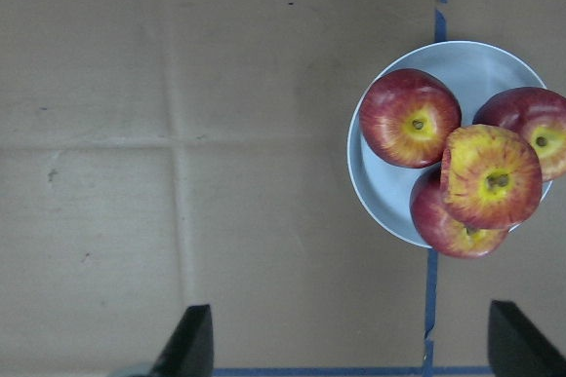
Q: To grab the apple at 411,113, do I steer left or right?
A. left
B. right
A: B
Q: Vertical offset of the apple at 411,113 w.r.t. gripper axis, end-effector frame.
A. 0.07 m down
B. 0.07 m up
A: B
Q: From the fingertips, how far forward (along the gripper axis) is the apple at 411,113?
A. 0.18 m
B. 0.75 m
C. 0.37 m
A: A
